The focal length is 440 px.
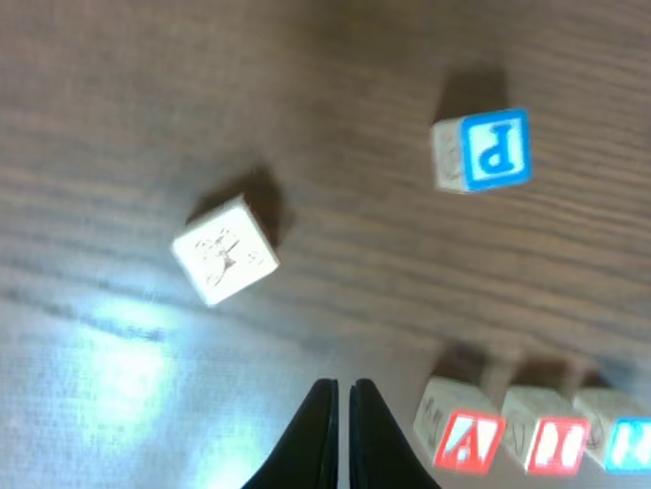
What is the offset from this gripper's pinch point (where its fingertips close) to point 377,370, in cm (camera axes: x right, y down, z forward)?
(2.4, 3.0, 12.8)

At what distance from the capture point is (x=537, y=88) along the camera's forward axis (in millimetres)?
207

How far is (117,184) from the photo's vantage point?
0.187 m

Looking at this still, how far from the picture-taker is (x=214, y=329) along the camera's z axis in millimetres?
206

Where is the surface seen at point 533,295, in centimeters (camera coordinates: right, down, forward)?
(11.0, 2.7, 22.9)

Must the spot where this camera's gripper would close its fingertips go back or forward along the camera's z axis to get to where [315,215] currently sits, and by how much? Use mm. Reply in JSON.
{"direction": "forward", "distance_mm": 108}

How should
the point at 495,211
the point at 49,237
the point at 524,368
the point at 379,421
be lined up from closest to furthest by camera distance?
the point at 379,421
the point at 49,237
the point at 495,211
the point at 524,368

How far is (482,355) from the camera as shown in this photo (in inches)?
9.11

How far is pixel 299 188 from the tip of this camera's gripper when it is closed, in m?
0.120

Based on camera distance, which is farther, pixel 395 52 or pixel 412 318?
pixel 412 318

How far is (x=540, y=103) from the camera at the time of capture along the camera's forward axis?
0.208m

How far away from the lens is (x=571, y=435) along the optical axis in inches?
8.38

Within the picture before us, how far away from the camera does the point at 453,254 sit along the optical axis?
217 millimetres

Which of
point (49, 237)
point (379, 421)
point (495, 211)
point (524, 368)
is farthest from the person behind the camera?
point (524, 368)

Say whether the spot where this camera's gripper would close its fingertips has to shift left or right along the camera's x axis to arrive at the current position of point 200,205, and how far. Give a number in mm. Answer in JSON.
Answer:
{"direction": "left", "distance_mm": 57}

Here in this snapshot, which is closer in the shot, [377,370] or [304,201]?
[304,201]

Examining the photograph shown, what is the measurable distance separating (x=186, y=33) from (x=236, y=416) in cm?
17.4

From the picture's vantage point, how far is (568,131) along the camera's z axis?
21.3cm

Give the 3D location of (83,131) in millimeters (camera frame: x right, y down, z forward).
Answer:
(-98, -46, 181)

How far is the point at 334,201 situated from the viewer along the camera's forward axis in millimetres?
203

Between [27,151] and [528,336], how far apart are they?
9.87 inches

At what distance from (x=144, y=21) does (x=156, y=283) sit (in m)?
0.108

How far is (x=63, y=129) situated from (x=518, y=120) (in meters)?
0.184

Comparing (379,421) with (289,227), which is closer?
(379,421)

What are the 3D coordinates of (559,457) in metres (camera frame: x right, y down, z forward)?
(0.117, 0.106, 0.214)

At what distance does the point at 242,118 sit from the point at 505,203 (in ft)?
0.433

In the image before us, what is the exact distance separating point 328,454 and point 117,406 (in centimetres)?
17.4
